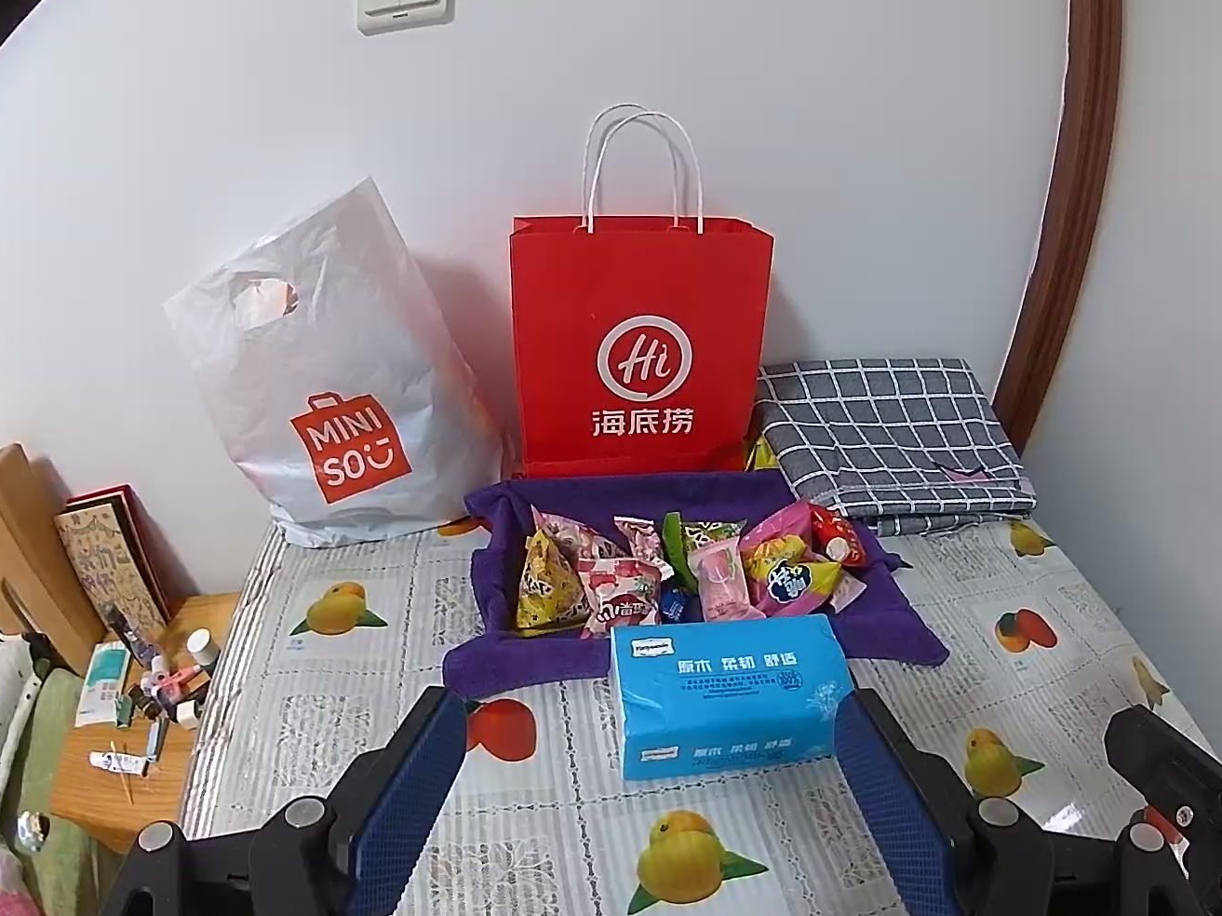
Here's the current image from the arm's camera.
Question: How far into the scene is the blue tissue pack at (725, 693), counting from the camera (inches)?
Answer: From where the picture was taken, the blue tissue pack at (725, 693) is about 13.2 in away.

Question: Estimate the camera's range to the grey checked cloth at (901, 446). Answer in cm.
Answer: Along the camera's viewing axis, the grey checked cloth at (901, 446) is 59.9 cm out.

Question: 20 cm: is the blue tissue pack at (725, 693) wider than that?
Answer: Nope

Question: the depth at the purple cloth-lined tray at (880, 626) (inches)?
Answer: The z-distance from the camera to the purple cloth-lined tray at (880, 626) is 16.6 in.

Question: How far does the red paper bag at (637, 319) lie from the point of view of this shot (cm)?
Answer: The z-distance from the camera to the red paper bag at (637, 319) is 45.8 cm.

